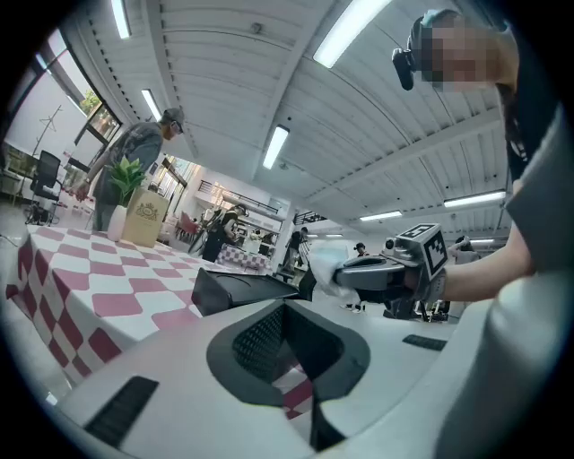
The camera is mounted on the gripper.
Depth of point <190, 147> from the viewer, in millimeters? approximately 2805 millimeters
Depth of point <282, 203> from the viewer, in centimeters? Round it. approximately 465 centimeters
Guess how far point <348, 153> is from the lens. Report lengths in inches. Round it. approximately 86 inches
